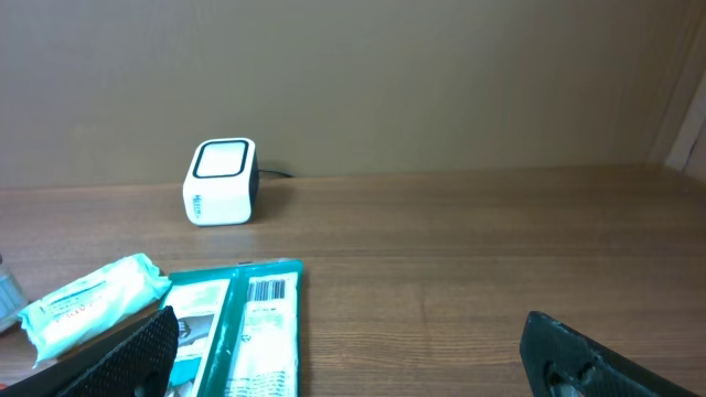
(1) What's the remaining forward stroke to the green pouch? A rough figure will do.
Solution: 19cm
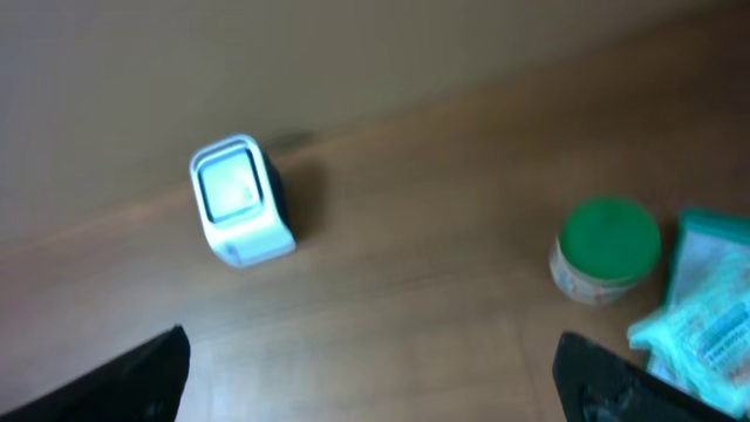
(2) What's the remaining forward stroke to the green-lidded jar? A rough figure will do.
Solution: 18cm
